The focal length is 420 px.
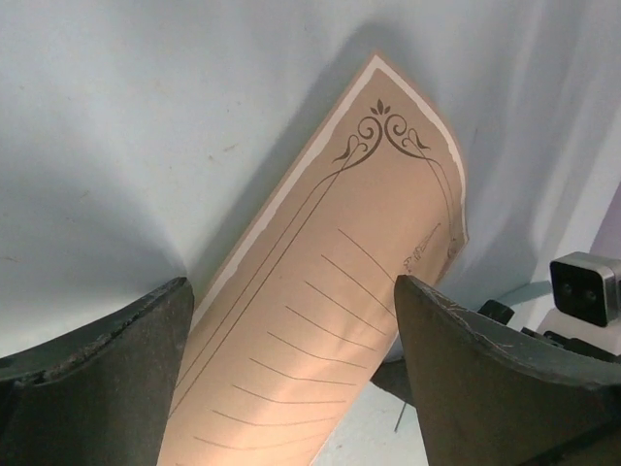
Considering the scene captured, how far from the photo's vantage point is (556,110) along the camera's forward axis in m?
0.333

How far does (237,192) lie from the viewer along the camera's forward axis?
0.495ft

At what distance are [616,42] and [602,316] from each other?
0.247m

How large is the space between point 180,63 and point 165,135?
2.1 cm

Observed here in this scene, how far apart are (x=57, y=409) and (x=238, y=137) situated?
99 millimetres

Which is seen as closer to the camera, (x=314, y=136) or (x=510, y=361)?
(x=510, y=361)

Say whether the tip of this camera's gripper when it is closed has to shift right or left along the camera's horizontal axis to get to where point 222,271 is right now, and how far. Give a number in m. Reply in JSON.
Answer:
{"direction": "left", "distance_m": 0.026}

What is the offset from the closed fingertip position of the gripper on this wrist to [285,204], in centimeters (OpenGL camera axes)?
(-0.2, 3.0, -1.1)

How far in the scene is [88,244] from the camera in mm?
121

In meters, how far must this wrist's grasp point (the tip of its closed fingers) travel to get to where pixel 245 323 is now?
0.029

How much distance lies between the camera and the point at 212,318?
159mm

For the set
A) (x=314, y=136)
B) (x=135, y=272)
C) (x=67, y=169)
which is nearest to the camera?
(x=67, y=169)

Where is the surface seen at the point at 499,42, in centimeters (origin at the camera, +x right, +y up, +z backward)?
(10.5, 10.6, -23.5)

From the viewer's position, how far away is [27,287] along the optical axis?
0.372 feet

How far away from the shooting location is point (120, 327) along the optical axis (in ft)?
0.309

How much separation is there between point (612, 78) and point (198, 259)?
434 millimetres

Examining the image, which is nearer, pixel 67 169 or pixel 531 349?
pixel 531 349

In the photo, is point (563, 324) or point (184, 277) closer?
point (184, 277)

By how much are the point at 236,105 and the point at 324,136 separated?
39 millimetres

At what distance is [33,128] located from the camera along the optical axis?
100mm

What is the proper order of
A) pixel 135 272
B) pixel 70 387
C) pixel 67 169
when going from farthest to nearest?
pixel 135 272, pixel 67 169, pixel 70 387

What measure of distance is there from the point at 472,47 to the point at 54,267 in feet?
0.706

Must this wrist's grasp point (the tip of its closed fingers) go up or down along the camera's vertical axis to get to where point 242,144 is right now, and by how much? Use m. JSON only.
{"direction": "up", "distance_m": 0.050}

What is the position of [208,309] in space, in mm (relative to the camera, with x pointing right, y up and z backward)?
(-39, -29, -158)

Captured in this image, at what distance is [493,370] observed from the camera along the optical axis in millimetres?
77

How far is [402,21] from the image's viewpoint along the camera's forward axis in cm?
17.6

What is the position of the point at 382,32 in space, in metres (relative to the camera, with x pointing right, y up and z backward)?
(0.029, 0.081, -0.170)
